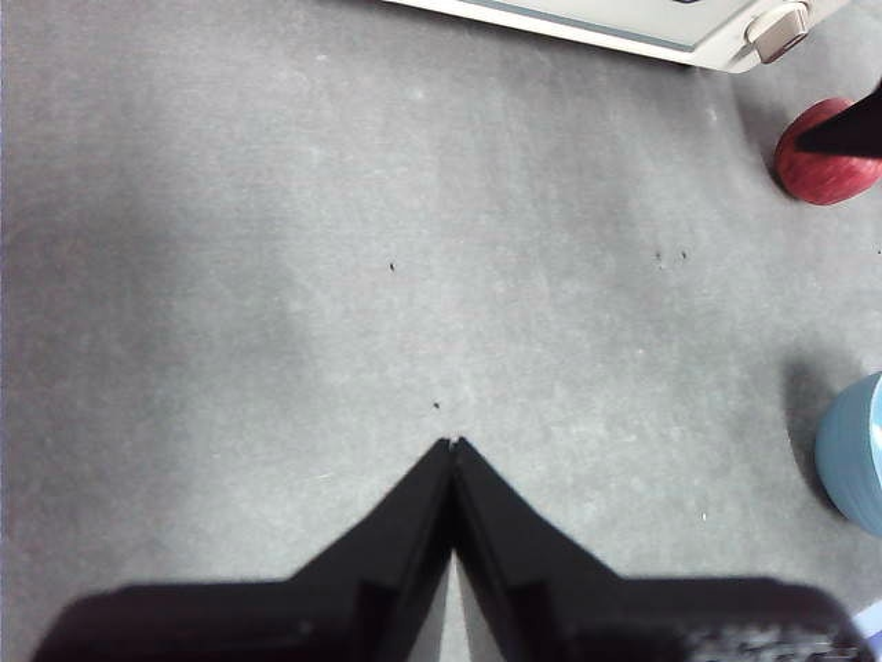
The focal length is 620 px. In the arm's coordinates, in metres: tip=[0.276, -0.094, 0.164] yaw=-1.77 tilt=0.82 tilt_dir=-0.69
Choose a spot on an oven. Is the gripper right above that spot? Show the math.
Oven: pixel (648, 21)
Where the gripper would land: (286, 508)
Gap right in the image: about 0.181 m
Gap up in the image: about 0.285 m
Image right, in the arm's axes = (cos(yaw), sin(yaw)) = (cos(-1.77), sin(-1.77)) = (-0.198, -0.980)
Image up, in the arm's axes = (-sin(yaw), cos(yaw)) = (0.980, -0.198)
Move = gap right * image right + gap up * image up = 0.181 * (-0.198, -0.980) + 0.285 * (0.980, -0.198) = (0.243, -0.234) m
New position = tip + move = (0.276, -0.094) + (0.243, -0.234) = (0.519, -0.328) m
Length of the move = sqrt(0.243^2 + (-0.234)^2) = 0.337 m
Lined up (within 0.02 m)? 0.337 >= 0.02, so no
